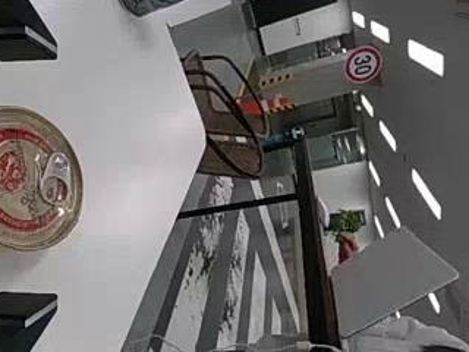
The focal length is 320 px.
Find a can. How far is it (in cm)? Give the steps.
Location: (13, 170)
Edge pixels: (14, 107), (14, 248)
Apparent span = 248 - 107 = 141 px
Physical span ≈ 7.3 cm
Depth = focal length * physical span / apparent span = 320 * 7.3 / 141 = 16.6 cm
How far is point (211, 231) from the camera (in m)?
2.797
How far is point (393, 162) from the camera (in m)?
7.010
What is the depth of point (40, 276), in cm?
19.5
